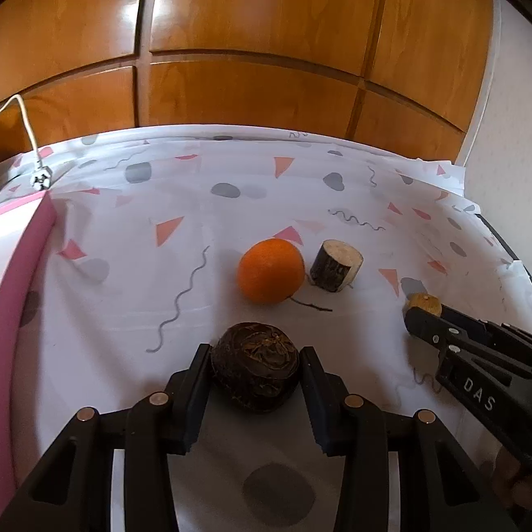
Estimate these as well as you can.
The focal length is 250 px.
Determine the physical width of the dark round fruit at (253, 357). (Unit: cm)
4.0

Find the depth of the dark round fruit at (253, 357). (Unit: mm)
103

